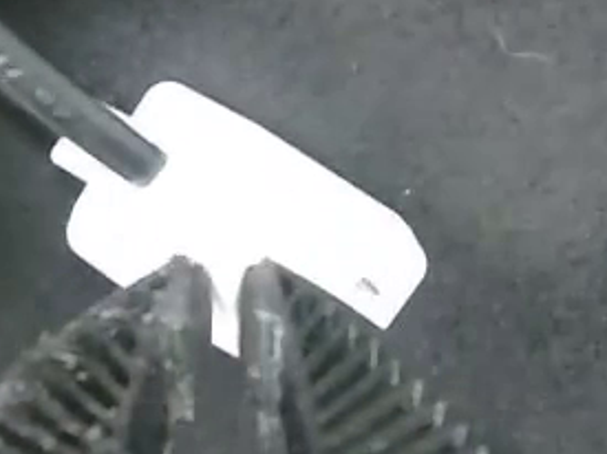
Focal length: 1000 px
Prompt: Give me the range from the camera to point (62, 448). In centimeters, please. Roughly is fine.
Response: 10 centimeters

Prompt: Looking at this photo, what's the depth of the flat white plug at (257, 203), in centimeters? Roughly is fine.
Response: 16 centimeters

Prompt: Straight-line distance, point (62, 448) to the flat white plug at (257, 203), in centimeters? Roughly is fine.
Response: 7 centimeters

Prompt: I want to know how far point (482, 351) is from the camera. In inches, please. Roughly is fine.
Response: 7 inches

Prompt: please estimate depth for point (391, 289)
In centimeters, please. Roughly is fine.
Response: 17 centimeters

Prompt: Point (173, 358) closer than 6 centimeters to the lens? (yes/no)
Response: no

